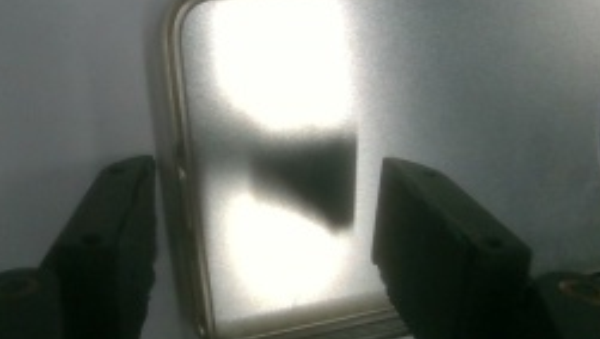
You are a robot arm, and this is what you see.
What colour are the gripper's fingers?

The gripper's fingers are black.

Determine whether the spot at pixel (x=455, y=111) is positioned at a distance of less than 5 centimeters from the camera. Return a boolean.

false

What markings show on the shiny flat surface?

It has two bright patches of glare with a dark patch between them.

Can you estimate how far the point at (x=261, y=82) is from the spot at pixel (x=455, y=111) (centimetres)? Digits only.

4.7

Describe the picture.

Two dark gripper fingers are positioned over a flat, silvery-grey object with a rounded corner and a raised rim, lying on a plain grey surface.

